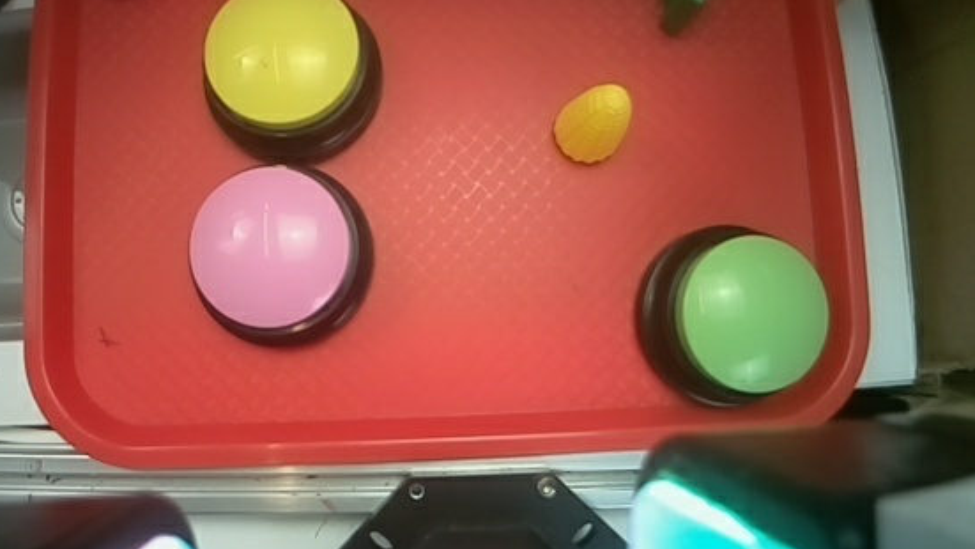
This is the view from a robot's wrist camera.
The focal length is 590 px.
Q1. Which way would a fan aimed from the green-topped button seen at (752, 314) at the pink-topped button seen at (275, 250) push the air, left or right as seen by the camera?
A1. left

Q2. Does the left side of the frame lie nearer to the yellow button seen at (284, 55) than the right side does?
A2. yes

Q3. Where would you grab the green-topped button seen at (752, 314), its right or left side, to pull it in toward the middle of the image?
A3. left

Q4. If paint floods the photo upward from the bottom, does the green-topped button seen at (752, 314) stay clear of it longer than the yellow button seen at (284, 55)?
A4. no

Q5. Which side edge, right or left, would the yellow button seen at (284, 55) leave the frame through if it took the longest horizontal path out?
A5. right

